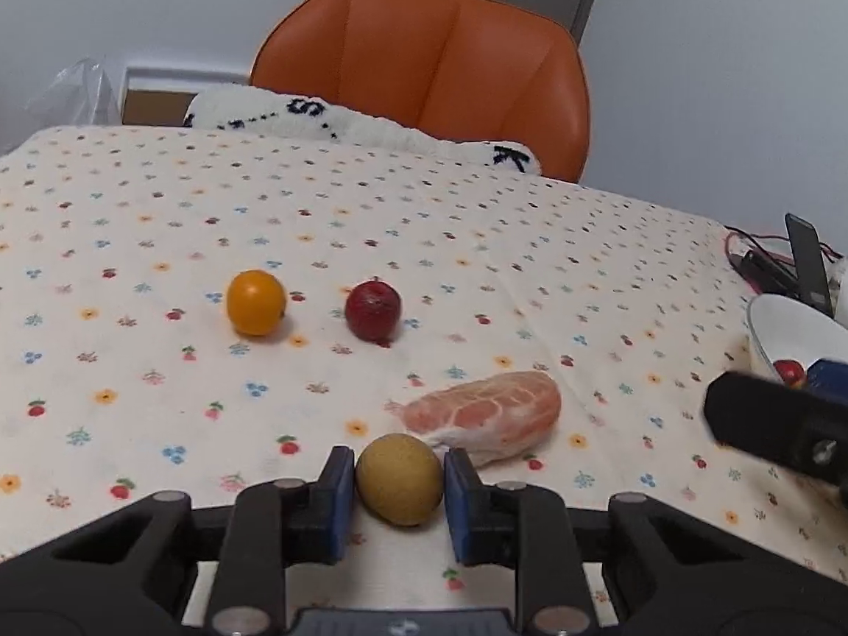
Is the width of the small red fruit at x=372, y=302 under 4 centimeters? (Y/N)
Y
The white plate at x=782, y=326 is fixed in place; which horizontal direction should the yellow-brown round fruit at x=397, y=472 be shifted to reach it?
right
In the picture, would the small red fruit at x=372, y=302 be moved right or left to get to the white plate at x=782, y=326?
right
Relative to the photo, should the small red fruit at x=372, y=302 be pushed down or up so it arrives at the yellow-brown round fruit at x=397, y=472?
down
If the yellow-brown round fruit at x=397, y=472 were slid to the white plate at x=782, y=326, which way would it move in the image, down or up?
up
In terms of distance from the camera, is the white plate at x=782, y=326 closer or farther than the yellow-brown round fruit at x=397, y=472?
farther
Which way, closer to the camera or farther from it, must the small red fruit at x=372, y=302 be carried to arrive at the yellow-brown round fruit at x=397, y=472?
closer
